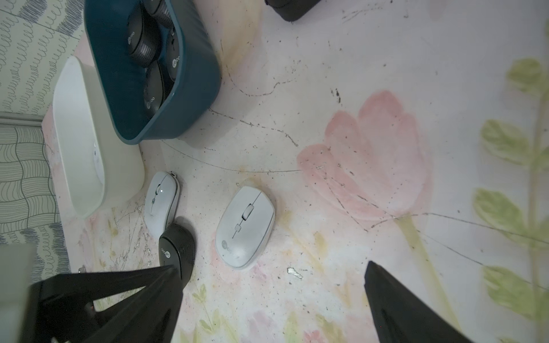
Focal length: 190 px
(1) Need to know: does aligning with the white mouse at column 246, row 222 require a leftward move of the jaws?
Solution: yes
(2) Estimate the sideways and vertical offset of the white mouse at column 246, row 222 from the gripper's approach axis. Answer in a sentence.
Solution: The alignment correction needed for the white mouse at column 246, row 222 in gripper coordinates is 2.8 centimeters to the left and 5.5 centimeters down.
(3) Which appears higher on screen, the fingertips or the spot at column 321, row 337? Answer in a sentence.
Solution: The fingertips are higher in the 2D image.
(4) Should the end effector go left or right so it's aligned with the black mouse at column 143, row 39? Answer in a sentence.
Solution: Aligning the TCP with the black mouse at column 143, row 39 requires a shift to the left.
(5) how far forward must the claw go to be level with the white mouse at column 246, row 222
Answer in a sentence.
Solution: The fingertips would come level with the white mouse at column 246, row 222 after a forward move of 10.0 centimeters.
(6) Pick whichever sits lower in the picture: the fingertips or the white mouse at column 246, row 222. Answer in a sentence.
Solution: In the picture, the fingertips appear lower than the white mouse at column 246, row 222.
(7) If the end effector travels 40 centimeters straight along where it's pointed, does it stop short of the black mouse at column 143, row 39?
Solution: no
